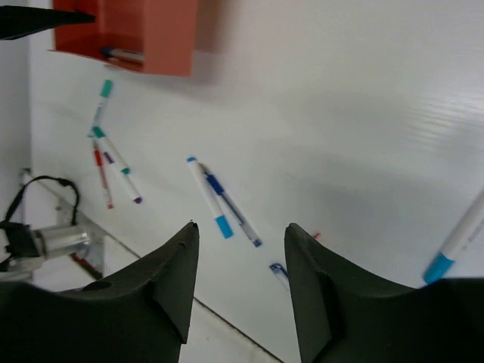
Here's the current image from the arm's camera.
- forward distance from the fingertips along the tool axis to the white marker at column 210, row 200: 6.6 in
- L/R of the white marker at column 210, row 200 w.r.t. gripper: left
